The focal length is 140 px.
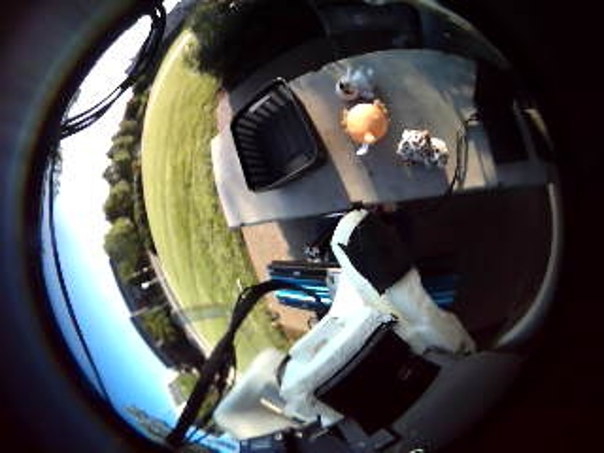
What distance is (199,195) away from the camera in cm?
199.1

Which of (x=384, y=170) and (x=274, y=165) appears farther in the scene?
(x=274, y=165)

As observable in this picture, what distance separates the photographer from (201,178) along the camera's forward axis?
6.117 feet

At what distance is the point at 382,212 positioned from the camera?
57.2 cm

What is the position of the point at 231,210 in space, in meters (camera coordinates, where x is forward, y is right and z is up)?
(0.811, -0.420, 0.074)

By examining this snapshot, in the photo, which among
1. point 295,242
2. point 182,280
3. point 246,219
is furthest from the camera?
point 182,280

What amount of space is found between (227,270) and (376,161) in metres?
2.390

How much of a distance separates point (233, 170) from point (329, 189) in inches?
21.47

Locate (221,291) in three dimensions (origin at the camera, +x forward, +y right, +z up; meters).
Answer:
(2.455, -1.574, -1.374)

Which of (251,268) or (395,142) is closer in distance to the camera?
(395,142)

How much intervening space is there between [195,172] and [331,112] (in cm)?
239.3

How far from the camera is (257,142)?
0.600 metres

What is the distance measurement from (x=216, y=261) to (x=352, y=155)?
2.554m

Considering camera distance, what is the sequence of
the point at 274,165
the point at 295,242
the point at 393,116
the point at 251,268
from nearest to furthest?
1. the point at 393,116
2. the point at 274,165
3. the point at 295,242
4. the point at 251,268

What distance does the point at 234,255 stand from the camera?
6.008 feet

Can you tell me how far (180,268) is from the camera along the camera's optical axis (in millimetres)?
3652

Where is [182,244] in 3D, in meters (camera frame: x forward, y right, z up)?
(3.019, -3.083, -0.564)

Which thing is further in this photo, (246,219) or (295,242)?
(295,242)

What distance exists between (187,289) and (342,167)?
5.811 m

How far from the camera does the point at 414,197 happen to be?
397 millimetres

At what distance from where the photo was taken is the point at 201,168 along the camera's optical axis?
181.8cm

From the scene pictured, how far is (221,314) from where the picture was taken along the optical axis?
66.62 inches

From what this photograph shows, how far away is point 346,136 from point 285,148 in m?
0.249
